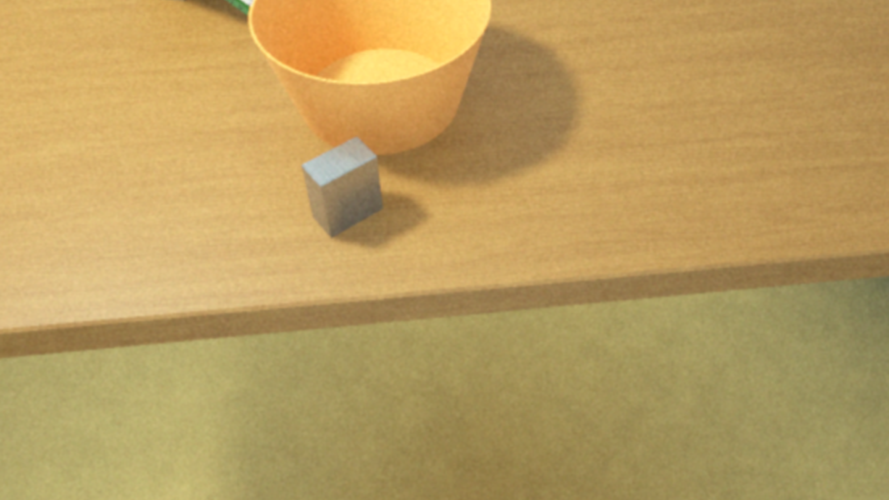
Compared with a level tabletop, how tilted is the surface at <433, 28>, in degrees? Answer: 75°
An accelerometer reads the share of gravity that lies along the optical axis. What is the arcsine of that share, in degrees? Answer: 52°
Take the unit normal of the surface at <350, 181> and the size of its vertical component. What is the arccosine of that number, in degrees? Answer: 89°
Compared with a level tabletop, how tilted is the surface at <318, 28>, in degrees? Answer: 75°
